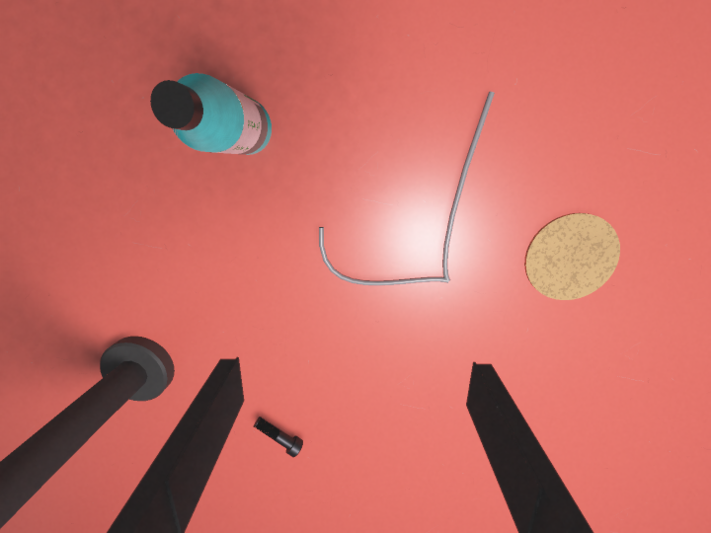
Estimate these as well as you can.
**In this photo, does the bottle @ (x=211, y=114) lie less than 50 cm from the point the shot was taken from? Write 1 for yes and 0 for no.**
1

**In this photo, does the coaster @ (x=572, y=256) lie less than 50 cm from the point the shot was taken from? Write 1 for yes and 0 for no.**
1

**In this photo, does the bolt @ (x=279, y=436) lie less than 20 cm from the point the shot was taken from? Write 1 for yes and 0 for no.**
0

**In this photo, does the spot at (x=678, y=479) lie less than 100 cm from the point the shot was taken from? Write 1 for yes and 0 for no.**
1

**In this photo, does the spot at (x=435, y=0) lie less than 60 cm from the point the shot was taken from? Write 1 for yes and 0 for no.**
1

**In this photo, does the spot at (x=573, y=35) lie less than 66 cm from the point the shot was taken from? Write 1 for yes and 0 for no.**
1

